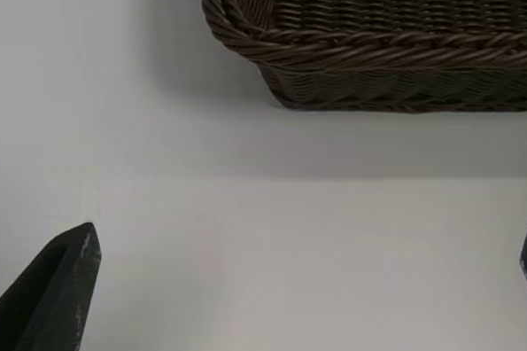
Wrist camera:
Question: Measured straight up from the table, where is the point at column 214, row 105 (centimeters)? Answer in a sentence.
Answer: The point at column 214, row 105 is 0.0 cm above the table.

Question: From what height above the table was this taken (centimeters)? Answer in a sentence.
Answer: The lens's height over the table is 31.3 cm.

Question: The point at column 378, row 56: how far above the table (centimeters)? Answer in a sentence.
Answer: Measured up from the table, the point at column 378, row 56 is at 9.6 cm.

